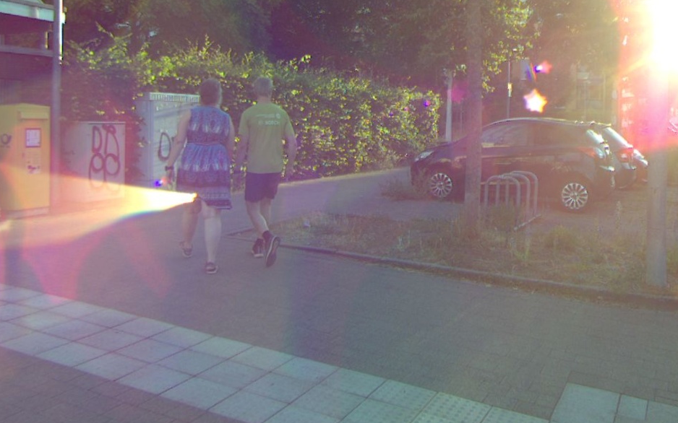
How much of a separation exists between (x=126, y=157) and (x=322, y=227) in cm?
325

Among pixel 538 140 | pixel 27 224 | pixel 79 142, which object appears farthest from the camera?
pixel 538 140

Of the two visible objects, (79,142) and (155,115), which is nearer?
(79,142)

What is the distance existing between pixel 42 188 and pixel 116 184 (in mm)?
1127

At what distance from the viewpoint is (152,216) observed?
8.91 m

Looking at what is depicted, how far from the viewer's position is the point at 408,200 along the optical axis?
11423 millimetres

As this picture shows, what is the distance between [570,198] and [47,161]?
7.93 metres

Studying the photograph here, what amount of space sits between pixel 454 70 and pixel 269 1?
1614cm

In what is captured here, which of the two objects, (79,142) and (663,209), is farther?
(663,209)

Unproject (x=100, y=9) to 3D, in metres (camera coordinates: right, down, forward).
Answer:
(-6.11, -4.99, 18.01)

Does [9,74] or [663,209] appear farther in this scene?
[663,209]

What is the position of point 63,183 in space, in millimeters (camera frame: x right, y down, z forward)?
(-3542, -353, 9313)

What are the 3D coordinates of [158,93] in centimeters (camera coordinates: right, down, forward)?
(-262, -166, 1037)

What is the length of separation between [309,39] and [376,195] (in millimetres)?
9517

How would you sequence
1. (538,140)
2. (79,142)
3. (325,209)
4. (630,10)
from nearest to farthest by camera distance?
1. (79,142)
2. (325,209)
3. (538,140)
4. (630,10)

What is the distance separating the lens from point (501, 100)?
193 ft

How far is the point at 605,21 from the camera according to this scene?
55.7 feet

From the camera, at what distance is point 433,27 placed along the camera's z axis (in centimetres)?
3053

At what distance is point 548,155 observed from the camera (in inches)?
464

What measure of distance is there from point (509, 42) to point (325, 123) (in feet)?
60.9

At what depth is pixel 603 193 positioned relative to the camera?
38.5 ft

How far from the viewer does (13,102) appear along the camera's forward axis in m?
8.84

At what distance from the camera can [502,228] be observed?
8.75 metres
